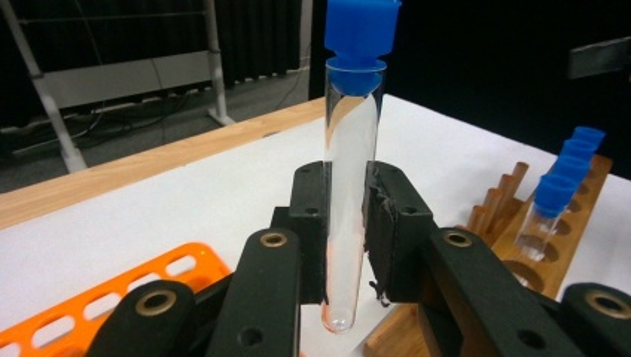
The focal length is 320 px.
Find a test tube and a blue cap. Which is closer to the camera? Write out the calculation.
Test tube: pixel (353, 85), depth ≈ 6.3 cm
Blue cap: pixel (555, 189), depth ≈ 15.8 cm
Depths: 6.3 < 15.8
Closer: test tube
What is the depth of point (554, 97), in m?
0.78
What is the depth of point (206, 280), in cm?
19.6
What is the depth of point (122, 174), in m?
0.39
